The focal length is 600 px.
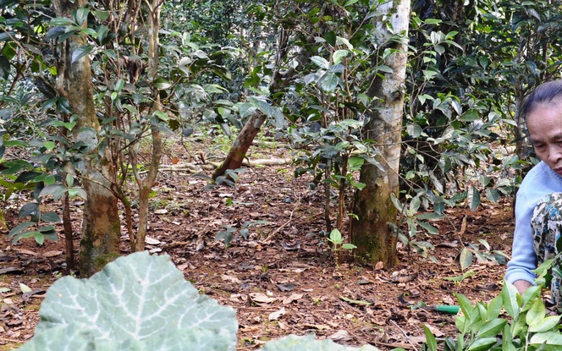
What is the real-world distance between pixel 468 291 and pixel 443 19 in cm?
214

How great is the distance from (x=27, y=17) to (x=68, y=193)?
0.87 meters

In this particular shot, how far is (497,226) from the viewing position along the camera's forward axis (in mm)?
4414

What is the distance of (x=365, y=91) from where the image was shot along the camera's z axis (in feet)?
10.8

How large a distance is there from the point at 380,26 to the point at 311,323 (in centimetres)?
164

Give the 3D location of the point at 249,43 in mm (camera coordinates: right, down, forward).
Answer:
(-361, -1562, 7265)

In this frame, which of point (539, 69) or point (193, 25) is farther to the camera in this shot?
point (193, 25)

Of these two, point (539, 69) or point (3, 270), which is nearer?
point (3, 270)

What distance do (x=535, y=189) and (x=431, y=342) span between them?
0.95m

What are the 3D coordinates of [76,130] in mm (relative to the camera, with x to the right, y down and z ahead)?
(-947, -208, 2959)

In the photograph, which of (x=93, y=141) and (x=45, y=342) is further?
(x=93, y=141)

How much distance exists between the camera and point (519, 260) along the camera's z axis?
2271 millimetres

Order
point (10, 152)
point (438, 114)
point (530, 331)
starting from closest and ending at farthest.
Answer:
point (530, 331), point (438, 114), point (10, 152)

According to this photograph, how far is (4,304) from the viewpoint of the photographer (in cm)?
289

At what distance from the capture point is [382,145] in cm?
332

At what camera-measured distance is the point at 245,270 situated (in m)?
3.47

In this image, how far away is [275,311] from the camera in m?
2.82

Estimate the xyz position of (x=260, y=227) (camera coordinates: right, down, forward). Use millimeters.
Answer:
(-140, 366, 4294)

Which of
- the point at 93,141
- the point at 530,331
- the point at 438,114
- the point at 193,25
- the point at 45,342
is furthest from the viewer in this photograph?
the point at 193,25

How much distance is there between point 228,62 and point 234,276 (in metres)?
3.75

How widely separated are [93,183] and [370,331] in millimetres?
1546

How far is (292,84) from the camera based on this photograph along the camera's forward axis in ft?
13.8

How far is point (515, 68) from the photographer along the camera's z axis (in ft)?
13.8
